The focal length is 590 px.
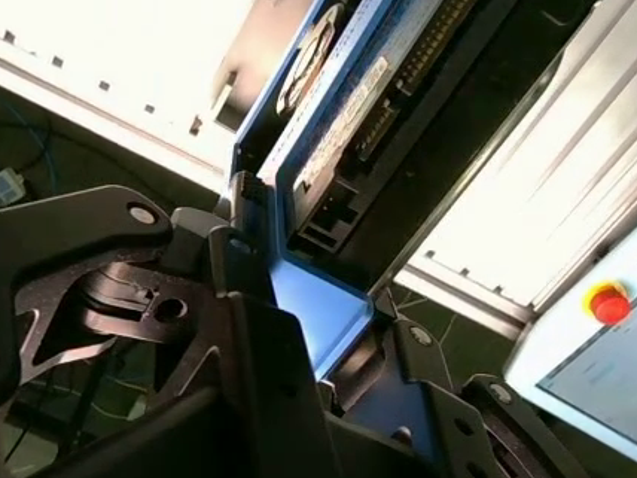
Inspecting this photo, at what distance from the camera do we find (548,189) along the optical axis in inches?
20.99

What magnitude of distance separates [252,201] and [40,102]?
39.7 centimetres

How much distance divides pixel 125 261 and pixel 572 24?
91 millimetres

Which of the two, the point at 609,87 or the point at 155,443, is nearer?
the point at 155,443

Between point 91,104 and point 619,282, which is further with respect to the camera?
point 619,282

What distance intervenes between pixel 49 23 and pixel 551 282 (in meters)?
0.492

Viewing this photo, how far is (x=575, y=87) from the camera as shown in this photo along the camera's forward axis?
0.494 metres

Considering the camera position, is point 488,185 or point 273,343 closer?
point 273,343

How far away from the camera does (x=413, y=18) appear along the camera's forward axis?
126 mm

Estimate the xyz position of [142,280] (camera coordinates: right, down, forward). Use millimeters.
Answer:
(-32, 8, 105)

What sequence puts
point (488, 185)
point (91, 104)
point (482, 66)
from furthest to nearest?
point (488, 185) > point (91, 104) > point (482, 66)

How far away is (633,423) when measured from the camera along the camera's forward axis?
0.616 metres

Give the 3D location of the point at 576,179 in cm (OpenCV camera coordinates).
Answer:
(21.9, -5.0, 53.0)

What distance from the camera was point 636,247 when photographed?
1.714 ft

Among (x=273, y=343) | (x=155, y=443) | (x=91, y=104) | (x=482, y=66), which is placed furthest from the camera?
(x=91, y=104)

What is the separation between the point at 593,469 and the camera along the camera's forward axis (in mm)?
1890

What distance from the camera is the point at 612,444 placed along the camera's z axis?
62.9 centimetres

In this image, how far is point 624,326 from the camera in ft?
1.831

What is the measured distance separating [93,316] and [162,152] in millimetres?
414

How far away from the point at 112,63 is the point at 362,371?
1.351 ft

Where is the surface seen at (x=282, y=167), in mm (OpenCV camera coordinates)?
(-10, -19, 159)

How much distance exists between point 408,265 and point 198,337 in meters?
0.472

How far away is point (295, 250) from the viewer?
13.8 centimetres
